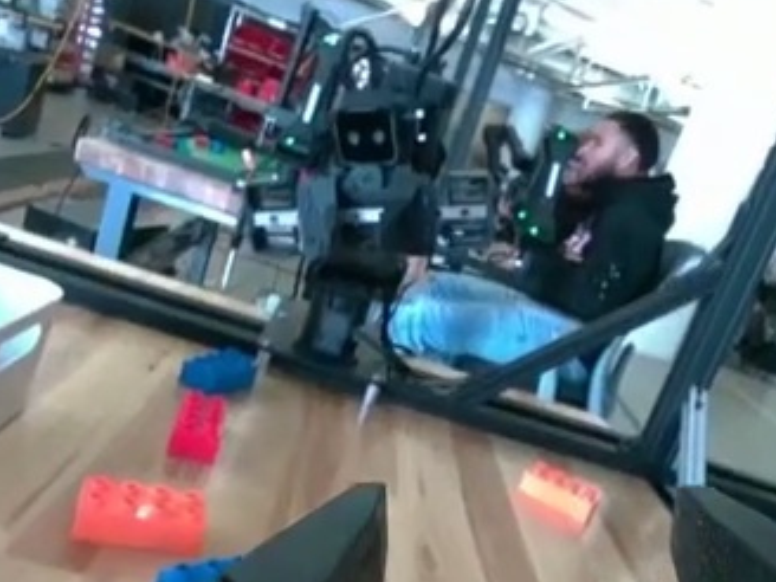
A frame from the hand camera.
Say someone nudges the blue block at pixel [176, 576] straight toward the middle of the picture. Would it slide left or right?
right
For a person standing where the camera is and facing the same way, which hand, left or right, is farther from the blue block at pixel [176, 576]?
right
